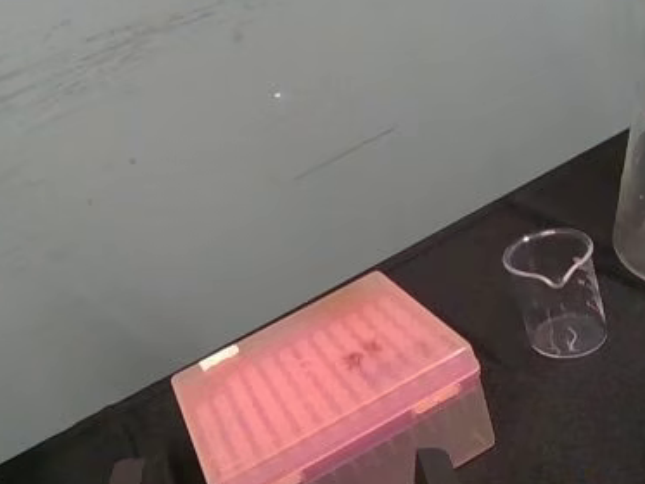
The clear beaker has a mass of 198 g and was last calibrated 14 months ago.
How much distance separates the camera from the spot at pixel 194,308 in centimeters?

Along the camera's viewing axis, the spot at pixel 194,308 is 66.9 centimeters out.

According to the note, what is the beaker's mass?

198 g

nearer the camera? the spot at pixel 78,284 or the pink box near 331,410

In the comparison between the spot at pixel 78,284 and the pink box near 331,410, the closer to the camera is the pink box near 331,410.

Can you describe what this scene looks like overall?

A pink, translucent lidded box with rows showing through its top sits on a black surface, with a small clear beaker to its right. Part of another clear container is visible at the right edge. Behind them is a plain grey wall with some scuffs and marks.

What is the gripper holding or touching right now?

It doesn't appear to be holding anything.

